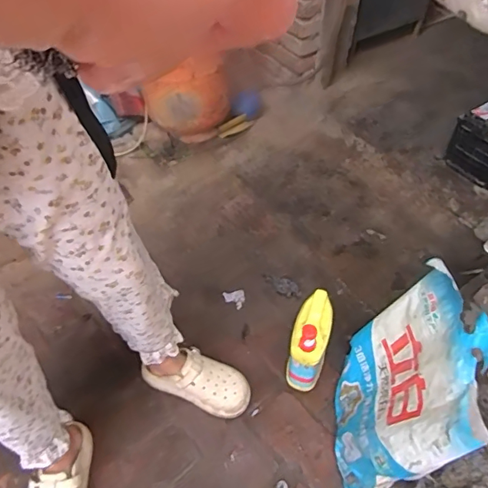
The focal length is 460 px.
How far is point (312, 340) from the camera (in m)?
0.959
